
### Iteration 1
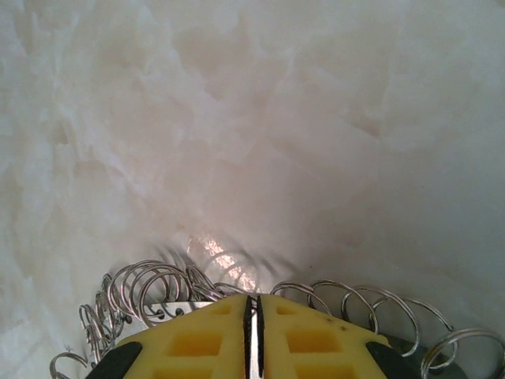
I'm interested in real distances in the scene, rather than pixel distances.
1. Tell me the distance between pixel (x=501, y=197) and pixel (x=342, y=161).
~0.042 metres
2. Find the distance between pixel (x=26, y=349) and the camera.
~0.176 metres
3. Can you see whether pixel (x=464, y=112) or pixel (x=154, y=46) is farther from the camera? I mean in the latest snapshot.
pixel (x=154, y=46)
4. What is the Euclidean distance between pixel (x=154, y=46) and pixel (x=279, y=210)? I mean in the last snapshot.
~0.086 metres

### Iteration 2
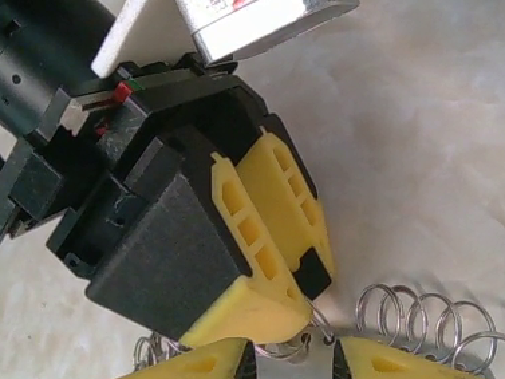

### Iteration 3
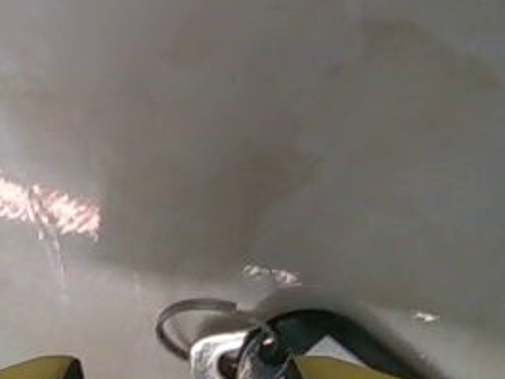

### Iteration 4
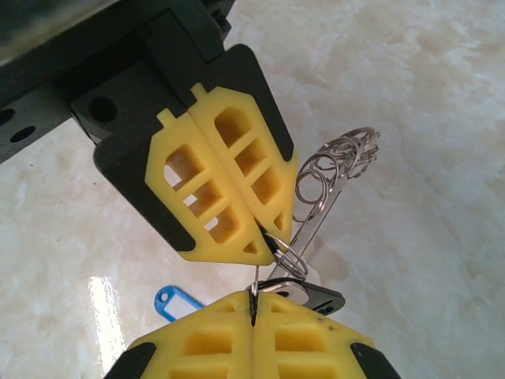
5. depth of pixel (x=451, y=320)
~0.219 metres

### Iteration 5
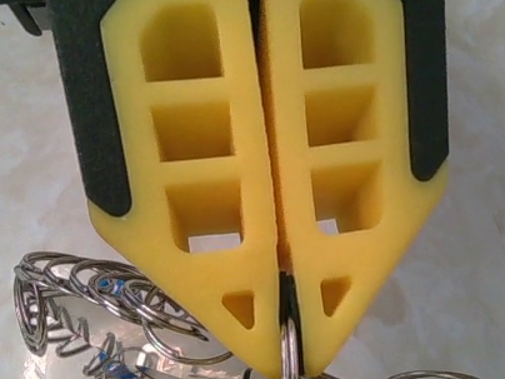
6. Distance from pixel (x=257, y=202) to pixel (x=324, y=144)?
~0.019 metres

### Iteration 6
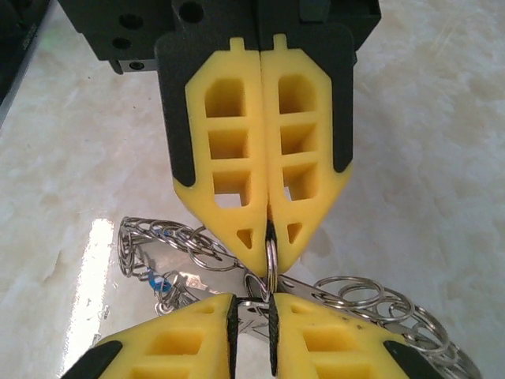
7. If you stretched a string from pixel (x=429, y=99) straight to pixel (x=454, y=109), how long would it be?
~0.027 metres
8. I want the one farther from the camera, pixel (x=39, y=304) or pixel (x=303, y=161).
pixel (x=39, y=304)
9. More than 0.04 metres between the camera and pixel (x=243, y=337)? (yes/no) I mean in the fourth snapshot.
yes
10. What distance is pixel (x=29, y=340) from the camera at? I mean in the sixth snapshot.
~0.201 metres
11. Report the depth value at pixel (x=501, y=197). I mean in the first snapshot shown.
~0.080 metres
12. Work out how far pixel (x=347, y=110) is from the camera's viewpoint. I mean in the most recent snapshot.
~0.085 metres
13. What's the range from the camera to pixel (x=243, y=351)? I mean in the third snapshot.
~0.117 metres
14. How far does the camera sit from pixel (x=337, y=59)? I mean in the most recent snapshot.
~0.082 metres
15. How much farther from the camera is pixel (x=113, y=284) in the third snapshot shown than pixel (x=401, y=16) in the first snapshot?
0.028 metres
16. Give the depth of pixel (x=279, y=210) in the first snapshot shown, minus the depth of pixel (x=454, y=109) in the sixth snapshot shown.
-0.218 metres
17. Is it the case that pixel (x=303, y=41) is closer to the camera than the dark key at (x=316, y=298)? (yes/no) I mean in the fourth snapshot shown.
no
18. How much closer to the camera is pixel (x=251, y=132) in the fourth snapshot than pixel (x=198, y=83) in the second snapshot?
0.089 metres
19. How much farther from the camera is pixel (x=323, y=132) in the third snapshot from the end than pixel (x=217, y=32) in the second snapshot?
0.153 metres
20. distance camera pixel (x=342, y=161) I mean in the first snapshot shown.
~0.097 metres
